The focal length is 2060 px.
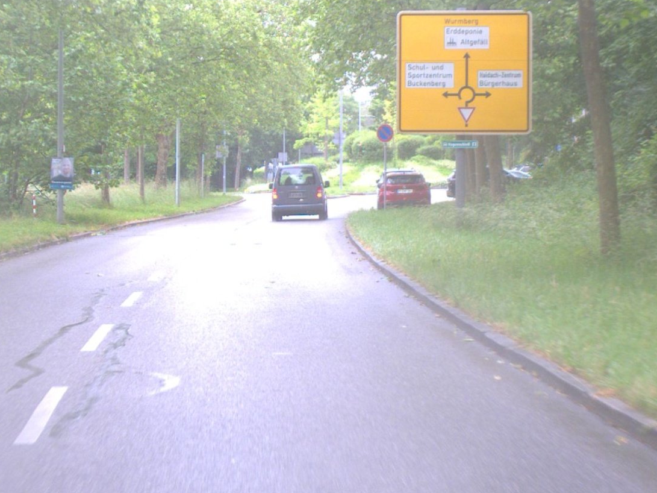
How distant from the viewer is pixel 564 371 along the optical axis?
619 inches

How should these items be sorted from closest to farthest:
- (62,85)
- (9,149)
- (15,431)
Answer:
(15,431) < (62,85) < (9,149)

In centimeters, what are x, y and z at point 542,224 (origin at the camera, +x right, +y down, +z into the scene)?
(392, -41, 3804)

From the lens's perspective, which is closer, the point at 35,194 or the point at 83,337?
the point at 83,337

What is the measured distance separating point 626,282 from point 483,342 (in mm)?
5162

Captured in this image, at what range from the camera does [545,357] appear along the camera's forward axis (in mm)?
16857

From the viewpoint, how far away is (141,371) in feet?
52.4

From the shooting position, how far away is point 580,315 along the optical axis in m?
19.4

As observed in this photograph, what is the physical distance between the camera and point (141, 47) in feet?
207

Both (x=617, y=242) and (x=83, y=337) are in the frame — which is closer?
(x=83, y=337)

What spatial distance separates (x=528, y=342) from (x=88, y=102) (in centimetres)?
4180

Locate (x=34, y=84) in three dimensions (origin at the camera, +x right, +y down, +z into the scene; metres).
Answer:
(-7.70, -4.21, 53.70)

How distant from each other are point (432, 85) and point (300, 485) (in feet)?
107

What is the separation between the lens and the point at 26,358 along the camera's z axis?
55.3 ft

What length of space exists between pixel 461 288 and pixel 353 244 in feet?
59.8

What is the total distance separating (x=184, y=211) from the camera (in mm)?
79058

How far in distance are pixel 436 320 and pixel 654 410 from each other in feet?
29.6

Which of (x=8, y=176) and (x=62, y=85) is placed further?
(x=8, y=176)

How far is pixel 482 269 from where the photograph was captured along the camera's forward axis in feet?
92.4

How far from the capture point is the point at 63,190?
62.2 meters

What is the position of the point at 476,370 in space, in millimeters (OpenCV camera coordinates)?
(1192, 992, 16680)

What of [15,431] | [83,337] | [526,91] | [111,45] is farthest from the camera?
[111,45]

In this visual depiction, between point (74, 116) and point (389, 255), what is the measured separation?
28.2m
